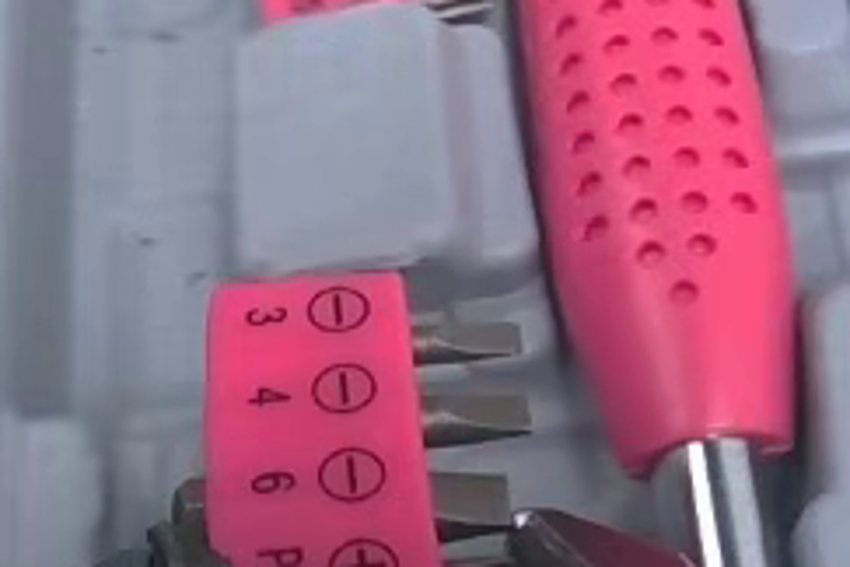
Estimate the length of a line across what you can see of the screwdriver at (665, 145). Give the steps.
Real size ≈ 2.2 cm
Endpoints: (534, 171), (764, 127)
Apparent size = sqrt((764 - 534)^2 + (171 - 127)^2) = 234 px
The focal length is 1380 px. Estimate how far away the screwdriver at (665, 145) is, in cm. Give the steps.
Depth = focal length * real size / apparent size = 1380 * 2.2 / 234 = 13.0 cm
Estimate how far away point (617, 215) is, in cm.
12.6
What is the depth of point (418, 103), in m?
0.136
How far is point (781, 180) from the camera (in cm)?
13.7
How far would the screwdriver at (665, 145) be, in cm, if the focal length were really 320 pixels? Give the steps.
Depth = focal length * real size / apparent size = 320 * 2.2 / 234 = 3.0 cm
